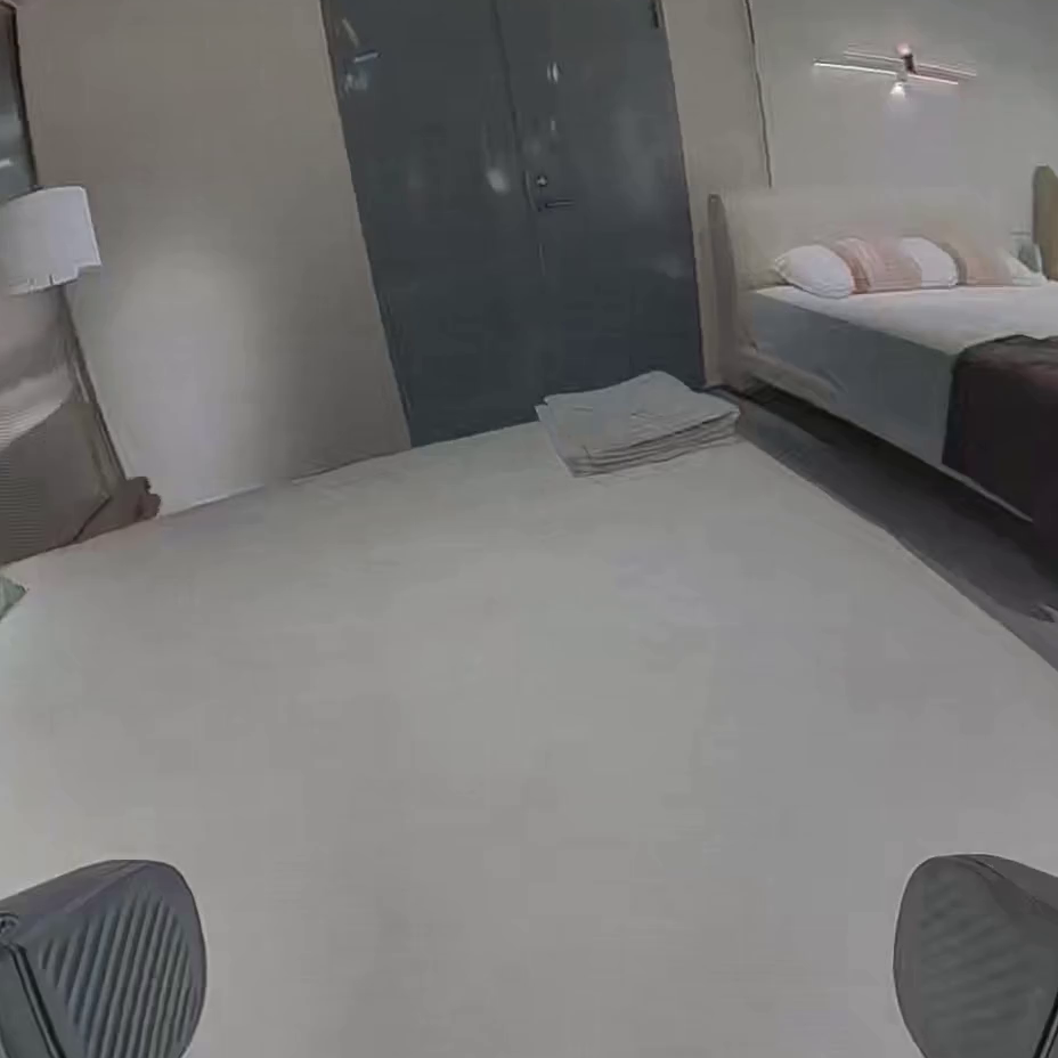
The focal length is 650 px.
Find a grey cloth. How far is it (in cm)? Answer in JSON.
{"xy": [651, 418], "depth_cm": 110.7}
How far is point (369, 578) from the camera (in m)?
0.855
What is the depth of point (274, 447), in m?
2.699
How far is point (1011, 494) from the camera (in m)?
1.413
